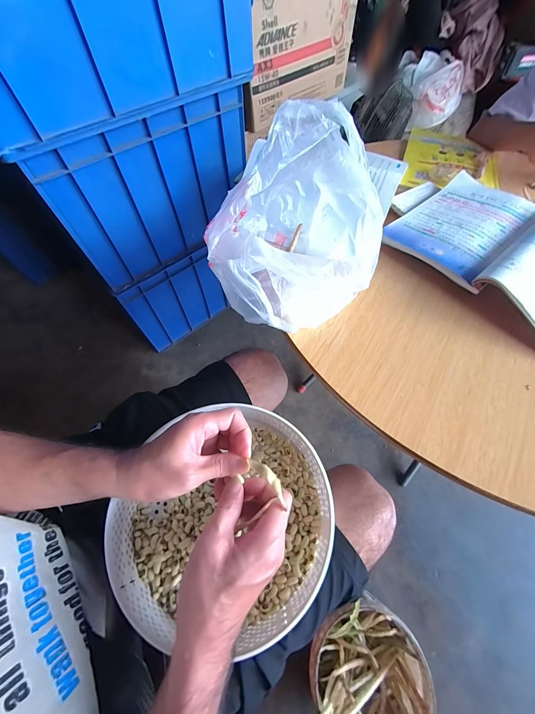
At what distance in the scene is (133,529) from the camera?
32.7cm

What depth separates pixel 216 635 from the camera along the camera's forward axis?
0.196 metres

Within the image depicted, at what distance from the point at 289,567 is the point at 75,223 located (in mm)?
711

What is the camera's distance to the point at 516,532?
2.345 ft

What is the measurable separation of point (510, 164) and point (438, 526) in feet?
3.303

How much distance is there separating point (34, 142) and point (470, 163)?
2.901 ft

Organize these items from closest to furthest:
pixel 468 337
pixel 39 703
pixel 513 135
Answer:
1. pixel 39 703
2. pixel 468 337
3. pixel 513 135

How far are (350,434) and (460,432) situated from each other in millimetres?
538

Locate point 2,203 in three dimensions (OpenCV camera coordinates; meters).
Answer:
(-0.837, -0.485, 0.857)

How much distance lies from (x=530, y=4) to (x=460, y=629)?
2119 mm

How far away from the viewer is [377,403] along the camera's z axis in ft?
1.102

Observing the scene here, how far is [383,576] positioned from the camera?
2.184 ft

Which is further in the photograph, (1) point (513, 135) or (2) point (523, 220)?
(1) point (513, 135)

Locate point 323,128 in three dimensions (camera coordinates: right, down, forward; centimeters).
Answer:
(6.6, -26.9, 32.0)

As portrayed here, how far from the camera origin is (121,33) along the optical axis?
1.769 feet

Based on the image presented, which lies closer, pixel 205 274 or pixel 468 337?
pixel 468 337

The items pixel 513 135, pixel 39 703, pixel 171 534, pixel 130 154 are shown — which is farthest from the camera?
pixel 513 135

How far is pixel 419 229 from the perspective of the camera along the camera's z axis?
0.479 meters

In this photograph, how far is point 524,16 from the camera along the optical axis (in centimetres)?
107.4

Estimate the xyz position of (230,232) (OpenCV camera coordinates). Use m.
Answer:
(-0.051, -0.172, 0.378)

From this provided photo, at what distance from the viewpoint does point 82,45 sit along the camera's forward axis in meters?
0.563

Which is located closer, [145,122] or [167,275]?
[145,122]

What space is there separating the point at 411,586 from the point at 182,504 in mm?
669
